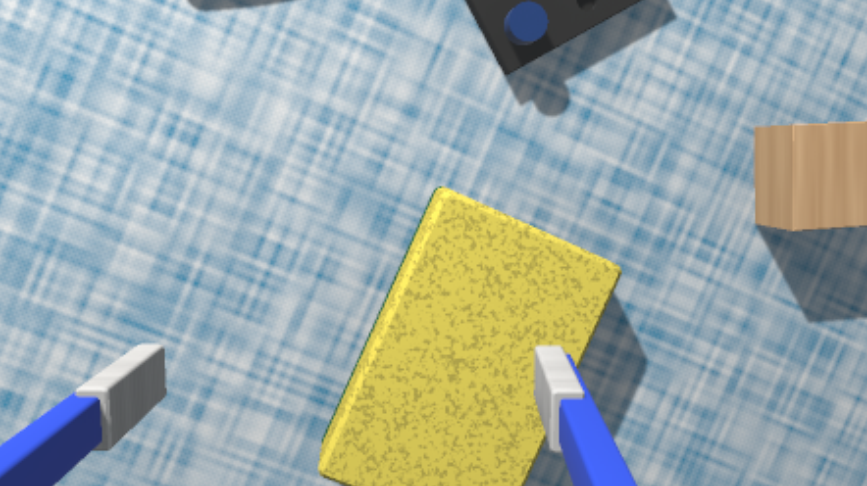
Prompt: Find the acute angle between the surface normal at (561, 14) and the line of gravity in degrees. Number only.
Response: 0

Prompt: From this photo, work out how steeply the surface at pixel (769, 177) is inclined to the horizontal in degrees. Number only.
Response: 90

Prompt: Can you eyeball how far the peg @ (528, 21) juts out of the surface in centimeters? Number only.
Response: 0.9

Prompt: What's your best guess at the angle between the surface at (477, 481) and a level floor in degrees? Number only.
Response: 0

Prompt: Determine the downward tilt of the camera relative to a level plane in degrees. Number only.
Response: 80

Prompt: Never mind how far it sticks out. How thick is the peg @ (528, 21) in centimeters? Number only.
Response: 1.4

